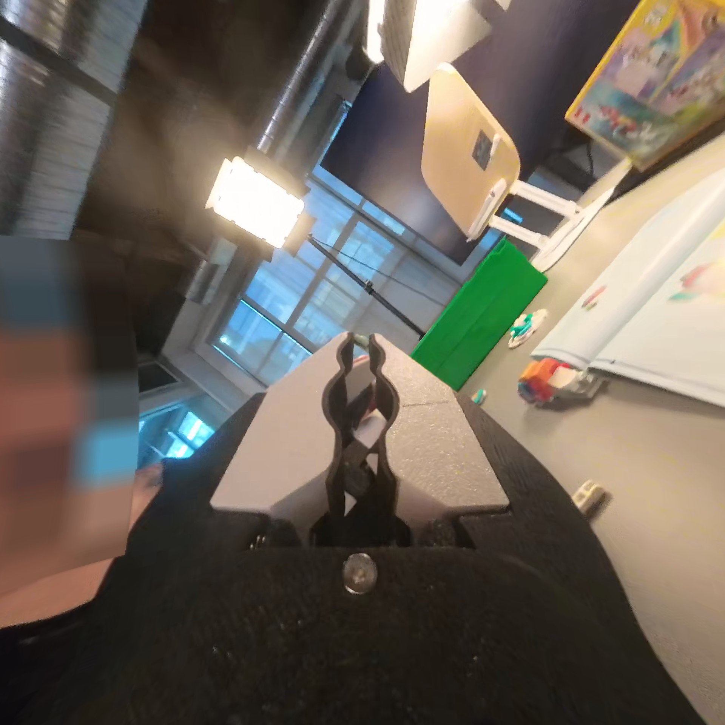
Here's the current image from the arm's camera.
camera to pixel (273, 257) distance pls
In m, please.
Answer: 3.43 m
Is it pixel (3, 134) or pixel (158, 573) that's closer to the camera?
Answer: Pixel (158, 573)
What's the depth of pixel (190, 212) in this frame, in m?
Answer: 2.65 m
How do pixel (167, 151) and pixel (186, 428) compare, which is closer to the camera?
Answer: Pixel (167, 151)
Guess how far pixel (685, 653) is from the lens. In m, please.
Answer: 0.09 m
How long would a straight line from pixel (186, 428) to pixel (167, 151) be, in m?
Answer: 2.92 m
